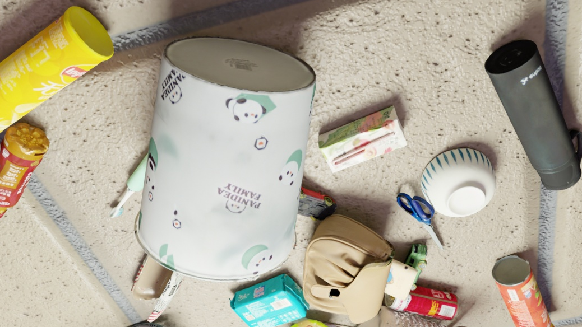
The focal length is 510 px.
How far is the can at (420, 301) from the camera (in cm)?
98.9
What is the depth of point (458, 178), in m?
0.78
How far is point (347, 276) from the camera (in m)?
0.83
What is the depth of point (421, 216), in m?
0.88
